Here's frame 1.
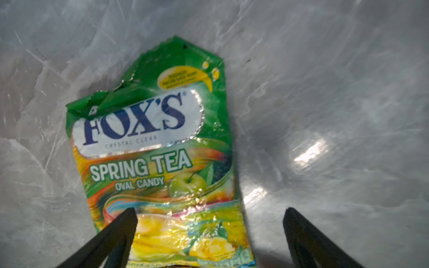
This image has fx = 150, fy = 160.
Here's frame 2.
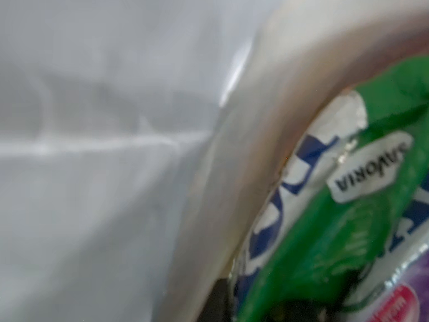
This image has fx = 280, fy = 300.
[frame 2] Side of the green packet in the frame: right.
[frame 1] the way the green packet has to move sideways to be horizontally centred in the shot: right.
